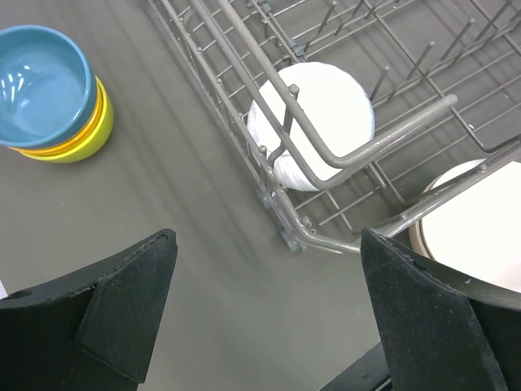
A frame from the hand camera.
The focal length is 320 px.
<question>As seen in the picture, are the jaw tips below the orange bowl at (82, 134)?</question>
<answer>yes</answer>
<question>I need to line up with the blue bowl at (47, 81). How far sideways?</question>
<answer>224 millimeters to the left</answer>
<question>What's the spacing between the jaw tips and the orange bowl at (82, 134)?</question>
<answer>253 millimeters</answer>
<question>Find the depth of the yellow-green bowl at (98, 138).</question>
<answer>335 millimeters</answer>
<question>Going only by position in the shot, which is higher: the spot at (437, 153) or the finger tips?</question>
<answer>the spot at (437, 153)</answer>
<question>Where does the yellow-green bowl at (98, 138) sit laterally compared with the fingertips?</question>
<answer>179 millimeters to the left</answer>
